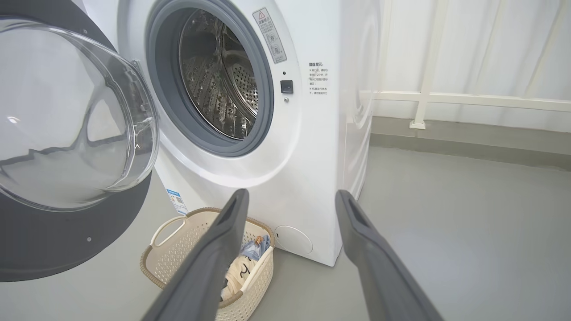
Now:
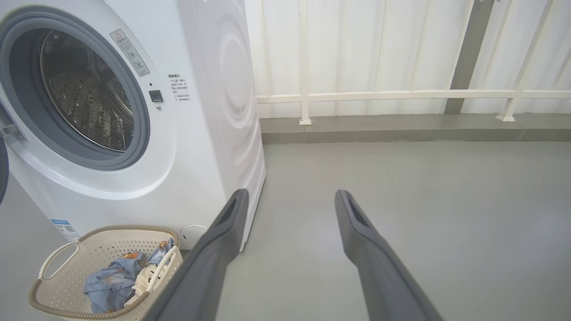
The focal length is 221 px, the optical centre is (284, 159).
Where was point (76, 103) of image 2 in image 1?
[200, 86]
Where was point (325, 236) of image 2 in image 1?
[442, 276]
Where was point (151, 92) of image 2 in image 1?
[282, 82]
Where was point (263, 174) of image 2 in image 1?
[363, 180]
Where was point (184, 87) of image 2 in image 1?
[324, 78]
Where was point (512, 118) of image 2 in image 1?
out of view
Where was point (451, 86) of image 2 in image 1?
out of view
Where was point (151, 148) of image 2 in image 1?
[270, 140]
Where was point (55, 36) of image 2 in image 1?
[193, 21]
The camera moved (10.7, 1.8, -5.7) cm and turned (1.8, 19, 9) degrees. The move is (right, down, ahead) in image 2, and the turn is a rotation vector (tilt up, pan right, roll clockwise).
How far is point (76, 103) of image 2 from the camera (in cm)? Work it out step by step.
Match in image 1: (200, 86)
Lens distortion: too large to triangulate
Depth ≈ 55.6 cm
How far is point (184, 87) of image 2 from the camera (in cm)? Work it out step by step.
Match in image 1: (324, 78)
Lens distortion: small
With the camera's turn undone = (324, 78) rotated by (-1.8, -19, -9) degrees = (238, 86)
Disparity in x = 238 - 184 = 54 px
Pixels from centre = 238 - 284 = -46 px
Depth = (focal length * move right - pixels from centre * move ahead) / disparity = (221 * 10.7 - (-46) * (-5.7)) / 54 = (2364.7 - 262.2) / 54 = 2102.5 / 54 = 38.9 cm
